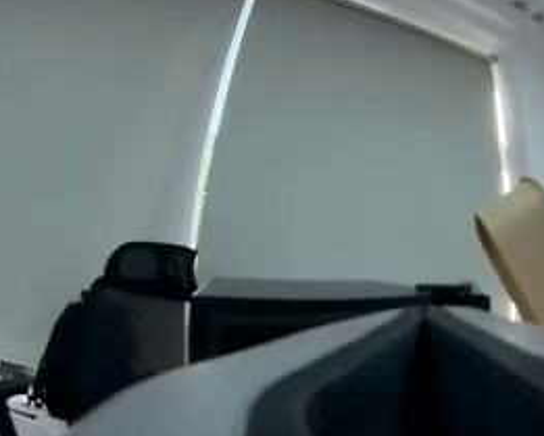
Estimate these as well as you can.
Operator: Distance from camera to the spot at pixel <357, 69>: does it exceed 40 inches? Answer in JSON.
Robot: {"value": true}
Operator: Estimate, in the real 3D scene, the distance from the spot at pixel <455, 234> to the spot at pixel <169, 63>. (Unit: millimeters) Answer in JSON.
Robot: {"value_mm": 1683}
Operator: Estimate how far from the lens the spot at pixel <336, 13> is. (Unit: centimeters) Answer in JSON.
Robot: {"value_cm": 151.4}
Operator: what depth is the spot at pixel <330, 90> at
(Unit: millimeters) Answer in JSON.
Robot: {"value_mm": 1490}
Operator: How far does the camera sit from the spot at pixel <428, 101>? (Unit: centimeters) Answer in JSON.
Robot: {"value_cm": 155.0}
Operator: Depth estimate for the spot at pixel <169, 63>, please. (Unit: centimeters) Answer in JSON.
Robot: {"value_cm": 142.0}
